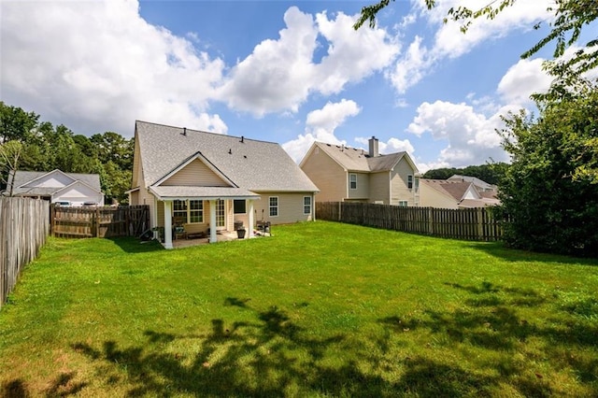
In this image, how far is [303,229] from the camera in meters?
17.4

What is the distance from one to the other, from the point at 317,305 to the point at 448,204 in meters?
35.9

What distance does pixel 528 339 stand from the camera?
3740 mm

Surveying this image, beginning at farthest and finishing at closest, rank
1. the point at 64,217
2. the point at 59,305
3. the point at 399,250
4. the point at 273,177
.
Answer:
the point at 273,177 → the point at 64,217 → the point at 399,250 → the point at 59,305

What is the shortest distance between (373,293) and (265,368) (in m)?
3.14

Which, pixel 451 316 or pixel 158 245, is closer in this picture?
pixel 451 316

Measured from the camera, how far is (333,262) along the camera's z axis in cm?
865

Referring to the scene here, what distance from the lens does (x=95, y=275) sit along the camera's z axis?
723 cm

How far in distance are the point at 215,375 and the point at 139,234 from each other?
46.2 feet

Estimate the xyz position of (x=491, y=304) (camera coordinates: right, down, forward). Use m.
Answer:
(3.57, 1.95, 5.00)

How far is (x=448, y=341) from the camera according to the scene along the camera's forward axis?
12.4 feet

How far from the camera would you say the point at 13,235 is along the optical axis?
5879 millimetres

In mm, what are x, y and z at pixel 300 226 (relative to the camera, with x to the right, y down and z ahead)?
(98, 1920, 18797)

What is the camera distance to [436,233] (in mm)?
14648

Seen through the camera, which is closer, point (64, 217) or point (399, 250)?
point (399, 250)

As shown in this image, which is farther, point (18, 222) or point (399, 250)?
point (399, 250)

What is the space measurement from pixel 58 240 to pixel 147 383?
45.8ft

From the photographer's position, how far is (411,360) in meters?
3.38

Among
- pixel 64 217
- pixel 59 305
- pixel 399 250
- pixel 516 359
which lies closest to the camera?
pixel 516 359

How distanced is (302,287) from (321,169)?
840 inches

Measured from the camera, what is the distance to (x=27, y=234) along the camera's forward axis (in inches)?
298

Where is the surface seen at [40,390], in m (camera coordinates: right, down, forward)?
(-2.84, 2.11, 2.97)

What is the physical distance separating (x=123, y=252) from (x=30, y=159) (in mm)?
49705
